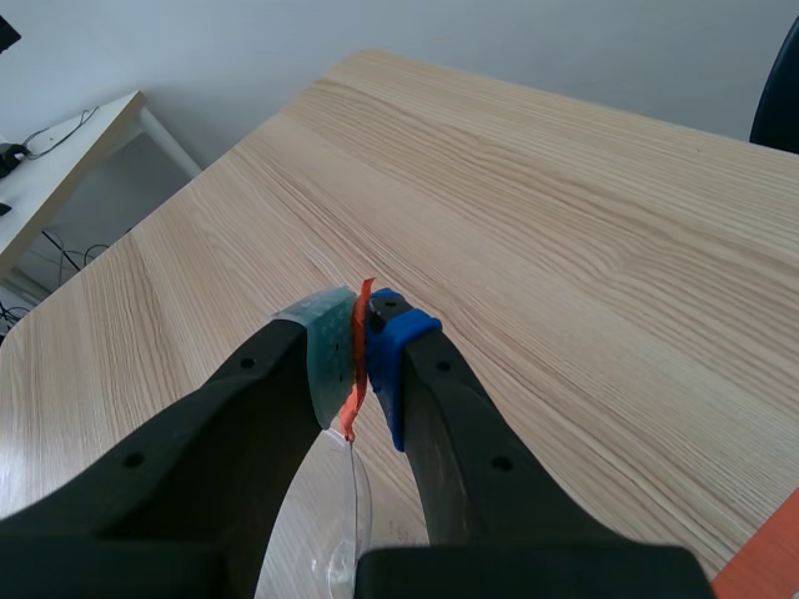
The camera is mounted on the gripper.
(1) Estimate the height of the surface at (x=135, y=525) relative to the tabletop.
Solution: 8.6 inches
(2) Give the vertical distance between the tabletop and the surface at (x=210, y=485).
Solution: 8.1 inches
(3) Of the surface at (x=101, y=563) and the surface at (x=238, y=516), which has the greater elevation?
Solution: The surface at (x=101, y=563)
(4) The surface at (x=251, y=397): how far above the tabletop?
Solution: 8.0 inches
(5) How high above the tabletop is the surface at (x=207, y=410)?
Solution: 8.3 inches
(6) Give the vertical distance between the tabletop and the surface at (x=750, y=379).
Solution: 0.0 inches
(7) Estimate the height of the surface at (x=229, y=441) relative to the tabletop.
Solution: 8.1 inches
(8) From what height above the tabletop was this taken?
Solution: 10.3 inches
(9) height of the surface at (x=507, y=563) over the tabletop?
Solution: 8.3 inches
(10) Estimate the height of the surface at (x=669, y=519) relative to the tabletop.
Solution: 0.0 inches
